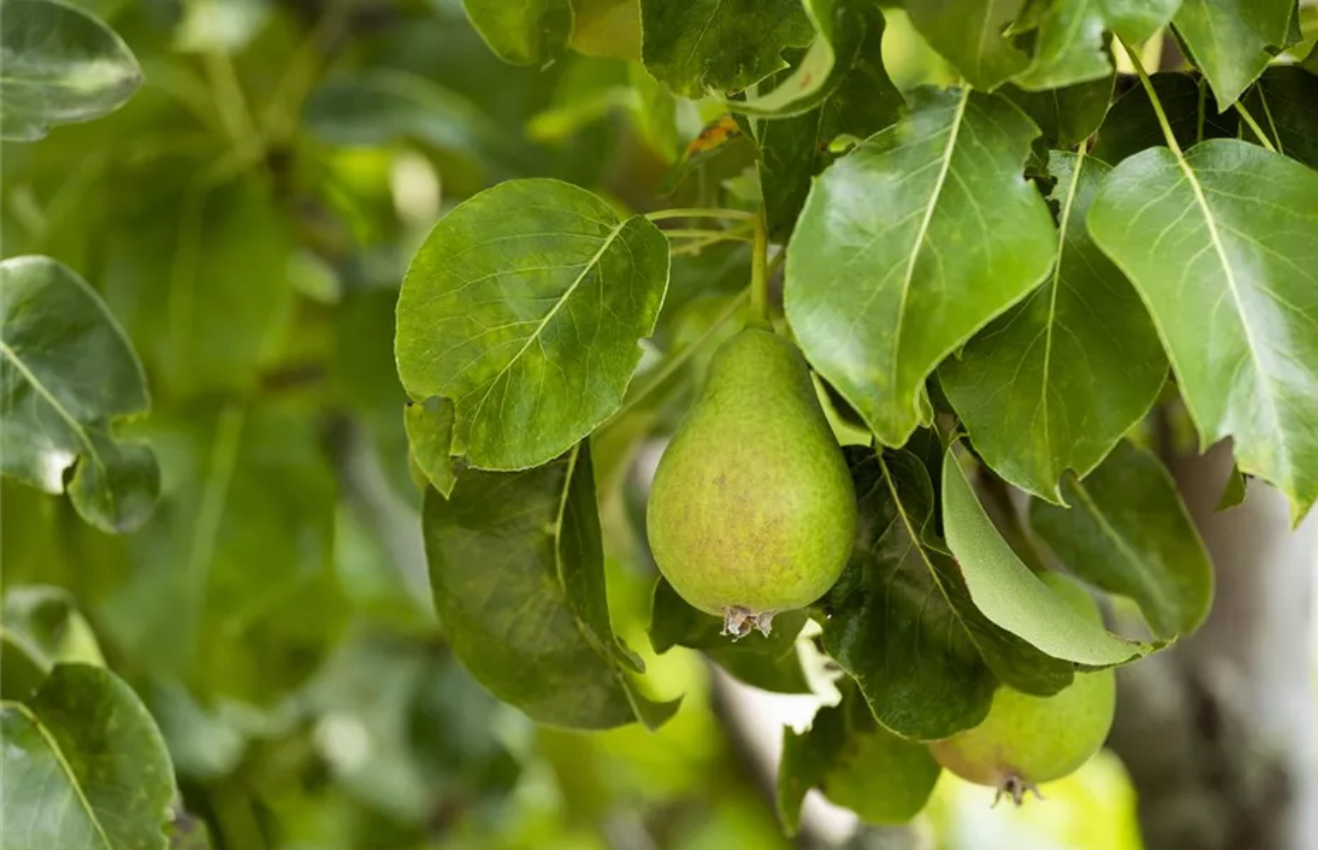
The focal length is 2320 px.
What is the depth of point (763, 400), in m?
0.507
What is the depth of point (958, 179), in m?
0.469
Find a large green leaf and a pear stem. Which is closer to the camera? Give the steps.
Large green leaf: at (916, 251), depth ~ 46.1 cm
Pear stem: at (760, 269), depth ~ 54.1 cm
Comparison: 46.1 < 54.1
Closer to the camera: large green leaf
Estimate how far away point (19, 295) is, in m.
0.593
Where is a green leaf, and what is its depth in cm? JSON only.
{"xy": [1228, 292], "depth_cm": 45.8}
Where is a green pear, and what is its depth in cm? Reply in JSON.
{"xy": [751, 489], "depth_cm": 48.8}
